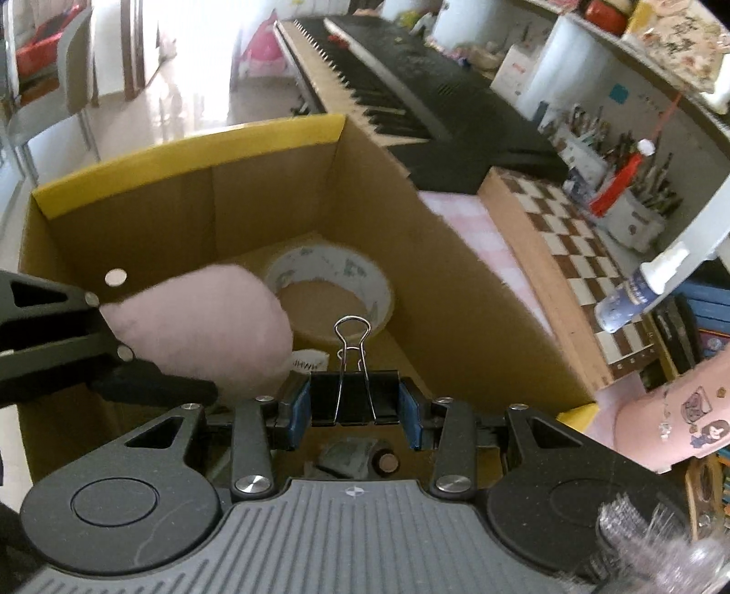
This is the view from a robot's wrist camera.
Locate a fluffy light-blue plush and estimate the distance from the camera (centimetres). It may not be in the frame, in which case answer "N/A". N/A
distance from camera to pixel <496, 108>? It's 48 cm away.
Work out how far the binder clip is from the camera's viewpoint. It may not be in the frame, in which case answer "N/A". 13 cm from the camera.
Depth to the cardboard box at <183, 151>, please. It may not be in the frame, in which case answer "N/A". Roughly 16 cm from the viewpoint.
